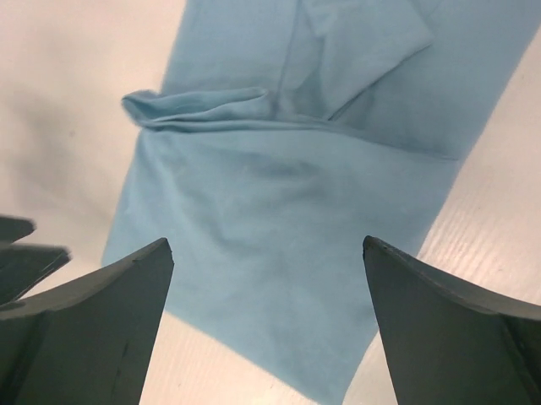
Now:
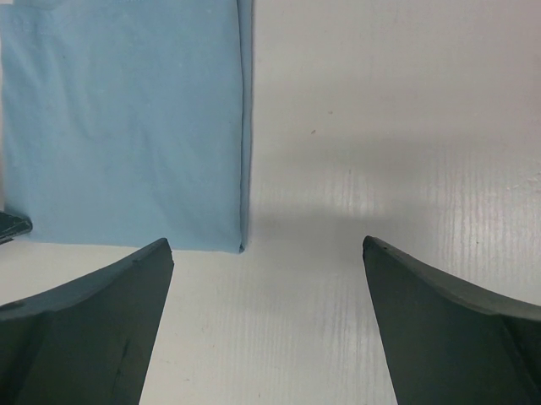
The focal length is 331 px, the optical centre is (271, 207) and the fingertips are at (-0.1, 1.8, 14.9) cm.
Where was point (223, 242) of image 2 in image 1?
[323, 399]
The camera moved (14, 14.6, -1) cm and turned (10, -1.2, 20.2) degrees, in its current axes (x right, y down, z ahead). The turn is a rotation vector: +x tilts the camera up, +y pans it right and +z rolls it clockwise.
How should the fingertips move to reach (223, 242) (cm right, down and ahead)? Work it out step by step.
Same point in image 1: (323, 399)
Lens distortion: small
With the camera's turn undone = (323, 399) rotated by (-10, 1.2, -20.2) degrees = (419, 449)
Disparity in y = 449 - 242 = 207 px
Pixels from centre = 449 - 207 = 242 px
Depth = (focal length * move down - pixels from centre * move ahead) / disparity = (331 * 14.6 - 242 * (-1)) / 207 = (4832.6 - (-242)) / 207 = 5074.6 / 207 = 24.5 cm
Right of the camera = (x - centre x) * depth / focal length = (223 - 271) * 24.5 / 331 = -3.6 cm
Down from the camera = (y - centre y) * depth / focal length = (242 - 207) * 24.5 / 331 = 2.6 cm
Offset = (right, down, depth) - fingertips = (-3.6, 2.6, 24.5) - (-0.1, 1.8, 14.9) = (-3.5, 0.8, 9.6) cm
Between the fingers? no
